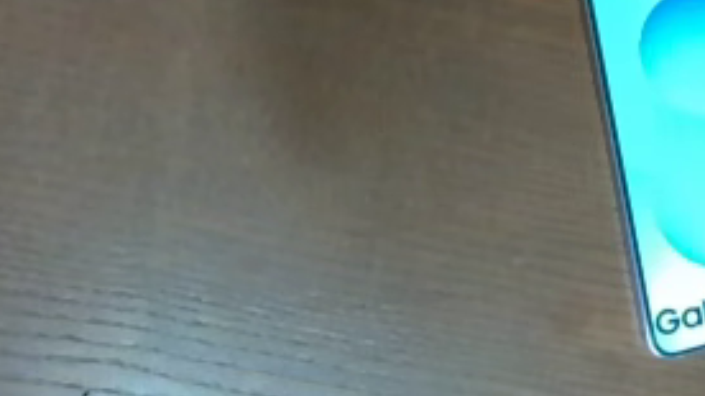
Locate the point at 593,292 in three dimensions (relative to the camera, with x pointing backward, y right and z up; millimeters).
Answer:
(-267, 80, -32)

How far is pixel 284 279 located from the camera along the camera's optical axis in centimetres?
26.4

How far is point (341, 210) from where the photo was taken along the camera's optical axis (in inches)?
10.39

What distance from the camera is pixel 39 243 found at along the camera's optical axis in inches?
10.30

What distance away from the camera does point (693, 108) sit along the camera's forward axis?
0.845ft

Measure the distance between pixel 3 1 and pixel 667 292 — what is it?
21.7 centimetres

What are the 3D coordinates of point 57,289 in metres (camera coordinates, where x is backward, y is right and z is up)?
(-0.262, -0.082, -0.026)

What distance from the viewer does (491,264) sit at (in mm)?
266

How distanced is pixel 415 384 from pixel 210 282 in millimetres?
70

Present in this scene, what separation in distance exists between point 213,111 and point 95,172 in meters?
0.037

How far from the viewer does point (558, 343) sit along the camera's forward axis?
268mm

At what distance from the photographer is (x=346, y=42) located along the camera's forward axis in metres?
0.261

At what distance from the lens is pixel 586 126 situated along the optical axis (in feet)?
0.868

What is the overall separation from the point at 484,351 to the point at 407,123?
0.077 m

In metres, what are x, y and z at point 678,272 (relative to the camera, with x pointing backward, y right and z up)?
(-0.260, 0.107, -0.025)

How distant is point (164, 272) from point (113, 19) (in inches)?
2.96

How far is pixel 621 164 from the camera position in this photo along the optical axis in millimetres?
260

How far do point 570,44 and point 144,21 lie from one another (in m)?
0.130
